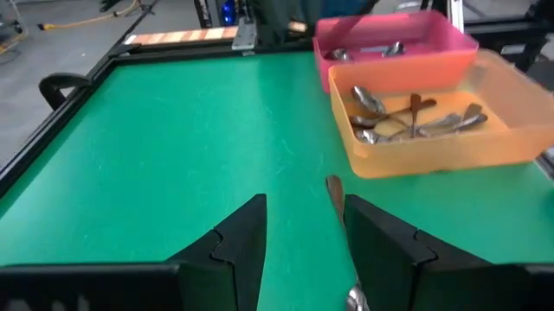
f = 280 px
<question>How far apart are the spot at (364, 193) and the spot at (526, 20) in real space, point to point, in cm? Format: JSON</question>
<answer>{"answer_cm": 60}</answer>
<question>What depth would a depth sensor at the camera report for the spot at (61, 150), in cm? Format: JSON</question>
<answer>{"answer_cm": 44}</answer>
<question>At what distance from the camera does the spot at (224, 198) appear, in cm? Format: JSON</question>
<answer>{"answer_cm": 35}</answer>
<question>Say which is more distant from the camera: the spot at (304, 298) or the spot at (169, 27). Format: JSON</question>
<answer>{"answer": "spot at (169, 27)"}</answer>
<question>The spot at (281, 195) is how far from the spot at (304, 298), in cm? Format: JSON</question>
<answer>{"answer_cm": 12}</answer>
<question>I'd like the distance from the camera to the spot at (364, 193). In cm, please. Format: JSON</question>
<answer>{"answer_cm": 34}</answer>
